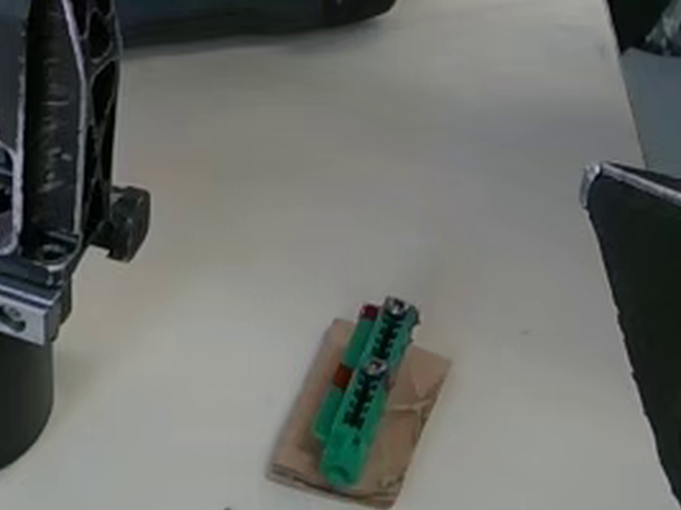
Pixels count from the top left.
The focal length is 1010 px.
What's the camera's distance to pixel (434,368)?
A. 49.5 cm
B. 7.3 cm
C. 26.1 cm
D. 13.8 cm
C
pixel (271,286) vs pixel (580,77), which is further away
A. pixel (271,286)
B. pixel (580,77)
B
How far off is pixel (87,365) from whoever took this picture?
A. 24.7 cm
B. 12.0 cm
A
